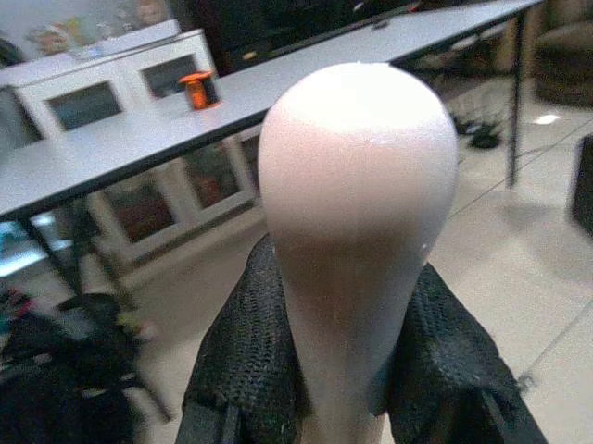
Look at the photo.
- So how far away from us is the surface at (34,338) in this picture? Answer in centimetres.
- 91.1 centimetres.
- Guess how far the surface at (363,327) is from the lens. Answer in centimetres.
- 5.8 centimetres.
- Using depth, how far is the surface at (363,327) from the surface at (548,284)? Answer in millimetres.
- 1116 millimetres.
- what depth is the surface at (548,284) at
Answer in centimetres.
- 96.5 centimetres.
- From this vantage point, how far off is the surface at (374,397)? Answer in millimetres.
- 67 millimetres.
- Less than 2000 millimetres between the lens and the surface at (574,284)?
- Yes.
